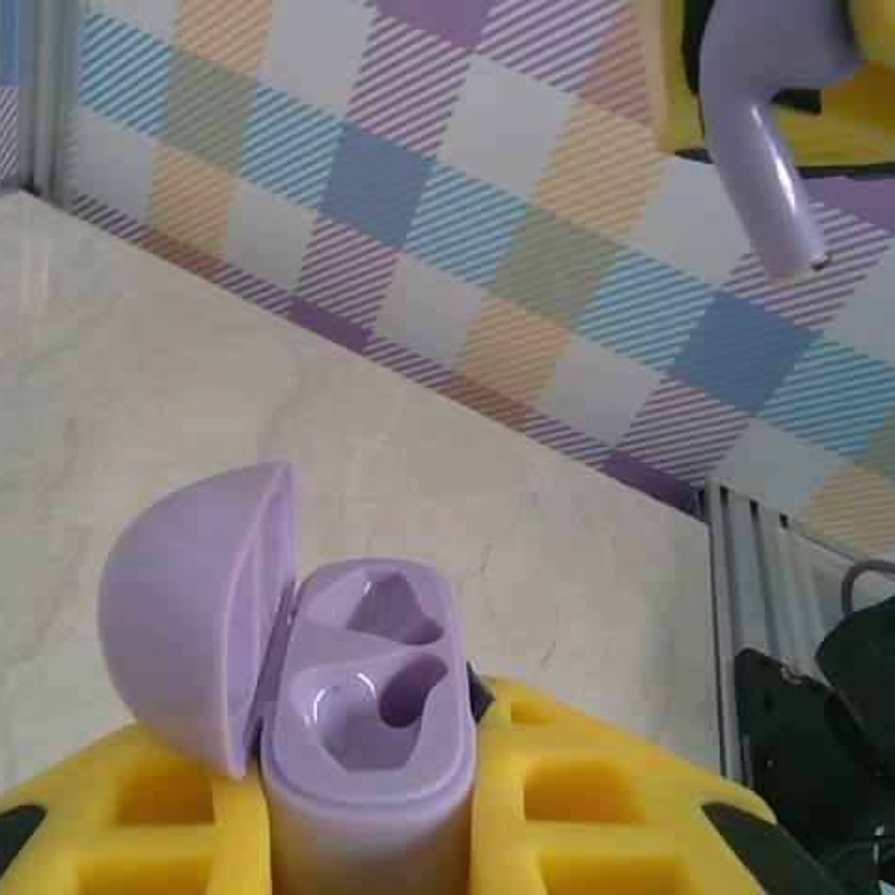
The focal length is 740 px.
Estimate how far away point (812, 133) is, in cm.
8.8
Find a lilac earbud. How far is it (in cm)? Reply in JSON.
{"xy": [763, 47], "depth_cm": 6.6}
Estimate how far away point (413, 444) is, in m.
0.585
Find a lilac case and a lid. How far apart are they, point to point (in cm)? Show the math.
Lilac case: pixel (345, 670), depth: about 7.6 cm
Lid: pixel (196, 588), depth: about 6.5 cm
Gap across the image: about 1.7 cm
Depth gap = 7.6 - 6.5 = 1.1 cm
Total distance = sqrt(gap across the image^2 + depth gap^2) = sqrt(1.7^2 + 1.1^2) = 2.0 cm
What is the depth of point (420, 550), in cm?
49.4
